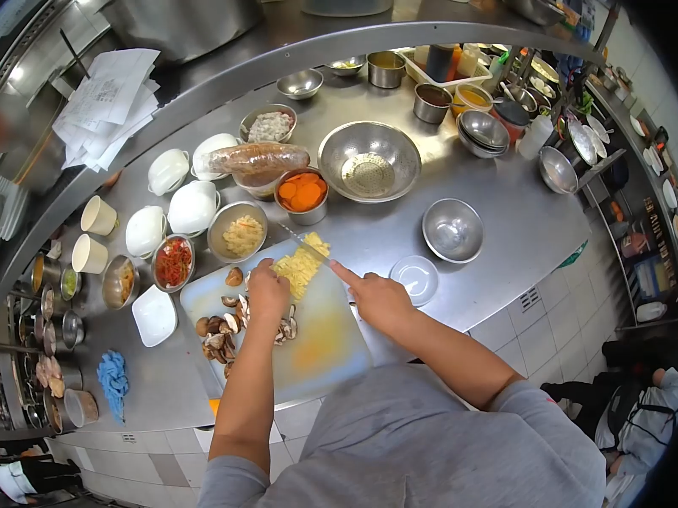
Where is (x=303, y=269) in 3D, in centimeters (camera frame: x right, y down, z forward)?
(-7.6, 3.3, 56.1)

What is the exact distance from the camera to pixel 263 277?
0.46m

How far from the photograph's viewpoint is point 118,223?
27.73 inches

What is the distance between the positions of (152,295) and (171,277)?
0.08 m

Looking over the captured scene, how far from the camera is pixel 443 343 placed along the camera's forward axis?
355mm

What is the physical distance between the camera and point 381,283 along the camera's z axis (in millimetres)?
425

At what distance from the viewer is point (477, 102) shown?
2.370ft

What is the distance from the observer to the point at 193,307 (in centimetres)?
55.7

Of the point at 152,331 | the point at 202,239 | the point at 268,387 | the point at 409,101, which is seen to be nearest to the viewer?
the point at 268,387

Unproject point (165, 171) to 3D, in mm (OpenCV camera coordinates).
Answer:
(-527, -258, 645)

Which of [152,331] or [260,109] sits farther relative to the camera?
[260,109]

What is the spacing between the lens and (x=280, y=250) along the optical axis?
1.965 ft

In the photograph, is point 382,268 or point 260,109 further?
point 260,109

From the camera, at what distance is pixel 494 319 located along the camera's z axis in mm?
1366

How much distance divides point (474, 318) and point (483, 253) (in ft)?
0.52

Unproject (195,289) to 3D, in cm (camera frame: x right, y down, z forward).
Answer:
(-34.7, 8.7, 56.6)

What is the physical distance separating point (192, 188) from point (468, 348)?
0.73 meters

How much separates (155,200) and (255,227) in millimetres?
483

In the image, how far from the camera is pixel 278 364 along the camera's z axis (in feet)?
1.69

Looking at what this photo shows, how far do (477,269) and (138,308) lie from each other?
895 mm

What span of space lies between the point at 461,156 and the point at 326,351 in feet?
2.20

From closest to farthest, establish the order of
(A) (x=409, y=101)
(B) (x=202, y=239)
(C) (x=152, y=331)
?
(C) (x=152, y=331) < (B) (x=202, y=239) < (A) (x=409, y=101)

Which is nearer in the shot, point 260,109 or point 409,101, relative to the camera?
point 260,109
